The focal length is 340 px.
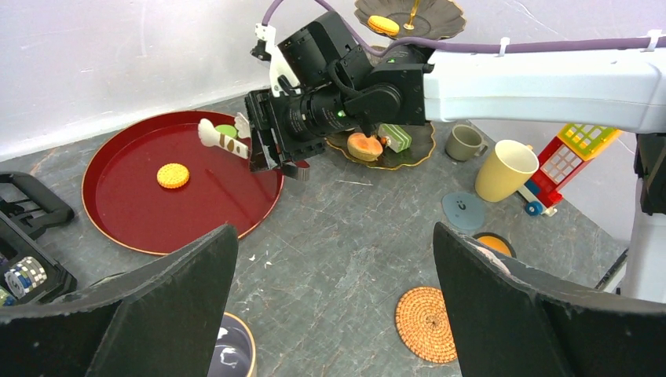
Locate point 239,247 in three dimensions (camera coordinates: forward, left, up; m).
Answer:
(0.511, 0.148, -0.086)

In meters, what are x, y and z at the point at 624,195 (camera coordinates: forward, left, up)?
(0.662, -0.564, -0.010)

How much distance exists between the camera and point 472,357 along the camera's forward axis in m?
0.11

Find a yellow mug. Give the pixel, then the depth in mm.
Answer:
(506, 168), 581 mm

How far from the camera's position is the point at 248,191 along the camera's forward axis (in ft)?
1.88

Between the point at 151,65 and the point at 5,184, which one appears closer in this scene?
the point at 5,184

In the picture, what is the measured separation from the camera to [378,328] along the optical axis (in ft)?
1.54

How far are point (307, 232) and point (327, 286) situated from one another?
3.74 inches

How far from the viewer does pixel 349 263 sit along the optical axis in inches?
20.66

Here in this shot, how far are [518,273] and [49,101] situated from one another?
2.295 ft

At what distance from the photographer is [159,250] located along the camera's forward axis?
1.583 ft

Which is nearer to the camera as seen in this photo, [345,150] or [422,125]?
[422,125]

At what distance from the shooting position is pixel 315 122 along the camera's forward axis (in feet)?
1.29

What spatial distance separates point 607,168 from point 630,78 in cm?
52.9

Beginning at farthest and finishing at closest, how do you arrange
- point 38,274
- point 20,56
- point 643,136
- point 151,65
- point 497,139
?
point 497,139
point 151,65
point 20,56
point 38,274
point 643,136

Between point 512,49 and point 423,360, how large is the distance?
389mm

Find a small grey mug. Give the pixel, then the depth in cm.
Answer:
(466,143), 72.0 cm

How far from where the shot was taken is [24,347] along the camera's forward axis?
49mm

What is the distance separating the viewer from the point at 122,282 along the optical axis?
0.281 ft
